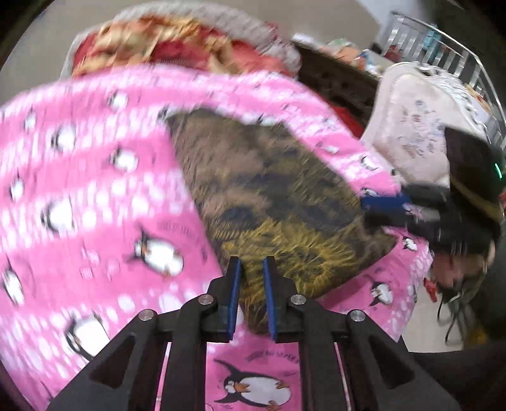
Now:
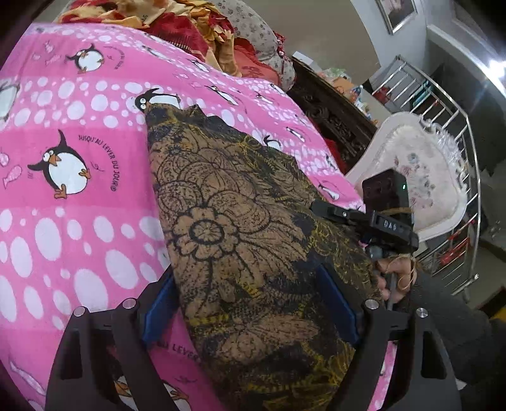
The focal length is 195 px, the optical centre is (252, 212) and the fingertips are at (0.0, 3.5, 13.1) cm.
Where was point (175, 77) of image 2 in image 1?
[180, 94]
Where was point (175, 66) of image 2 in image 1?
[179, 85]
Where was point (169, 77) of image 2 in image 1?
[176, 95]
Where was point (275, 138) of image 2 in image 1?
[268, 116]
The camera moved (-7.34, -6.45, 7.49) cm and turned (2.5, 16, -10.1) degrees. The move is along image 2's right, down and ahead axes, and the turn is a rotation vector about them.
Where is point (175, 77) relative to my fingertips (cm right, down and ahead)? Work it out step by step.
Match in image 1: (180, 94)
Lens distortion: too large to triangulate
Depth by eye: about 17.6 cm
Right of the camera: about -9.1 cm
Down from the camera: about -15.9 cm
Offset = (right, down, depth) - fingertips = (-9.1, -15.9, 17.6) - (0.0, 3.5, 13.1) = (-9.1, -19.4, 4.5) cm
Would closing now pinch that exact spot? no
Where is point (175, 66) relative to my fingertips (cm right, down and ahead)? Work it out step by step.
Match in image 1: (179, 85)
Lens distortion: too large to triangulate
Depth by eye: about 18.9 cm
Right of the camera: about -10.3 cm
Down from the camera: about -19.3 cm
Offset = (right, down, depth) - fingertips = (-10.3, -19.3, 18.9) - (0.0, 3.5, 13.1) = (-10.3, -22.8, 5.8) cm
Would closing now pinch that exact spot? no
